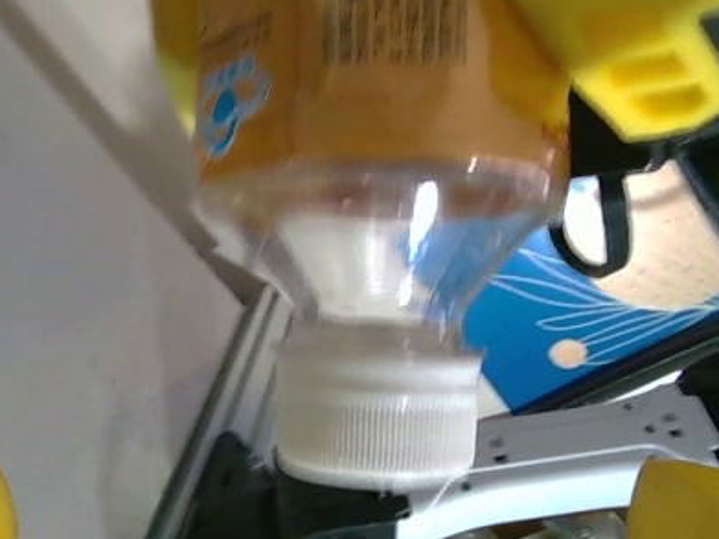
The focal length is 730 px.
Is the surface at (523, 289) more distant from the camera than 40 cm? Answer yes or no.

yes

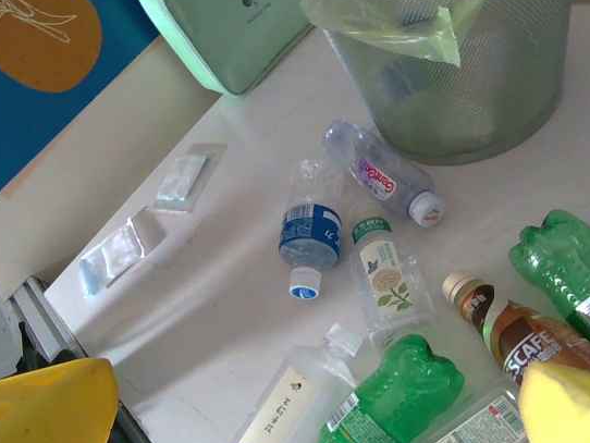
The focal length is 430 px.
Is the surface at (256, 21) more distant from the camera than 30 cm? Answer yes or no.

yes

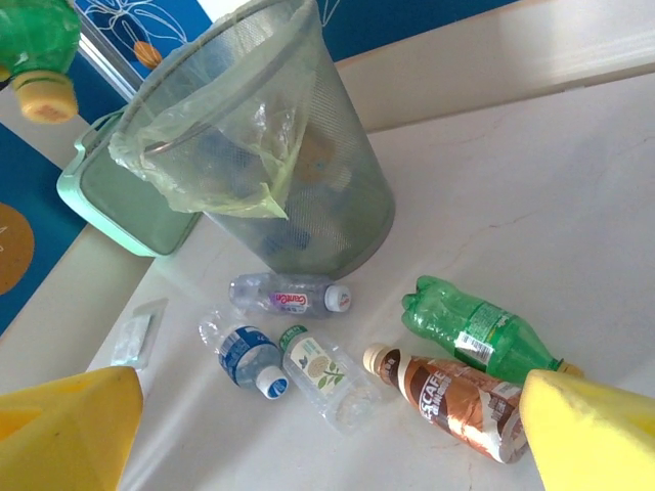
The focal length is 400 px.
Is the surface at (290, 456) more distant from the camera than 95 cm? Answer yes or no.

no

